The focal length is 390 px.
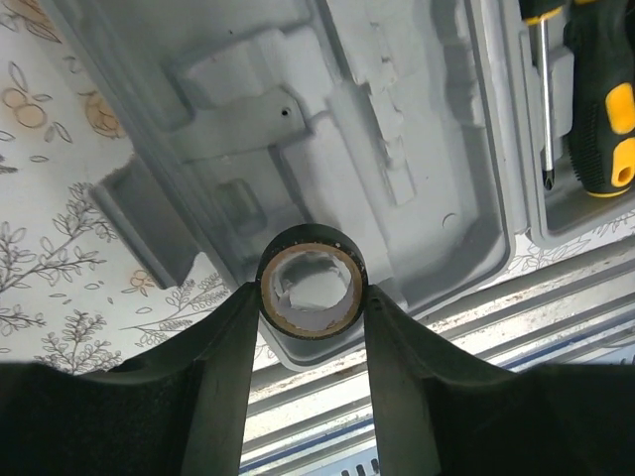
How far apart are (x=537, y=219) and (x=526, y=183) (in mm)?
20

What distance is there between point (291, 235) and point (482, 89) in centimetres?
9.0

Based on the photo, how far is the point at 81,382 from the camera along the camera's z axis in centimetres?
4.1

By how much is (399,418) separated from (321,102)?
0.102 metres

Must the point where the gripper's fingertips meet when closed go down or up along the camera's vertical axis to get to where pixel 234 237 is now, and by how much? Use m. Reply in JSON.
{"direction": "up", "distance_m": 0.021}

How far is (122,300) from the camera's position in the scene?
0.168m

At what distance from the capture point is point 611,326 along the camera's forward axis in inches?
10.37

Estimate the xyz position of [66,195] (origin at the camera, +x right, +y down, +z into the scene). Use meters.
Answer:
(-0.095, -0.018, 0.143)

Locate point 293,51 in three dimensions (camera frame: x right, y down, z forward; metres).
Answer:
(-0.009, -0.062, 0.124)

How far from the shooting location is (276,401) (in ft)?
0.718

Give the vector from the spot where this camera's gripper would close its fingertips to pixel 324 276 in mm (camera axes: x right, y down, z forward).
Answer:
(6, -5, 6)

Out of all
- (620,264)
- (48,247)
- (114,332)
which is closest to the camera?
(48,247)

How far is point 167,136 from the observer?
12.9cm

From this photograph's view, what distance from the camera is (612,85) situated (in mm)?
146

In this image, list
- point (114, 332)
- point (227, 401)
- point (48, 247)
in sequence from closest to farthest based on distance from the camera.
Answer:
point (227, 401) → point (48, 247) → point (114, 332)

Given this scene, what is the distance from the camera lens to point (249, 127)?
0.448 feet

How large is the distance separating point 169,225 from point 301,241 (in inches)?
1.73

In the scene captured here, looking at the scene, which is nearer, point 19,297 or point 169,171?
point 169,171

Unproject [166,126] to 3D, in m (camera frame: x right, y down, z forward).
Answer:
(-0.052, -0.039, 0.128)

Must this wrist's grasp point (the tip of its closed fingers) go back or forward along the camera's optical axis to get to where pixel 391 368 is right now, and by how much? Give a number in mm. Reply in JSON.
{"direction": "back", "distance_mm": 55}

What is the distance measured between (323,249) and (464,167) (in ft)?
0.260

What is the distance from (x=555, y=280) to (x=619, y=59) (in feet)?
0.422

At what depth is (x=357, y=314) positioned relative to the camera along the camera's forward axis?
0.146m

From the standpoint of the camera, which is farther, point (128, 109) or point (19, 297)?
point (19, 297)

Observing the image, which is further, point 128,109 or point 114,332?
point 114,332

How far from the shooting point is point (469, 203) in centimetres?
18.1

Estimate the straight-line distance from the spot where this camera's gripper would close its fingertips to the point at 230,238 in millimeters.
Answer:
38
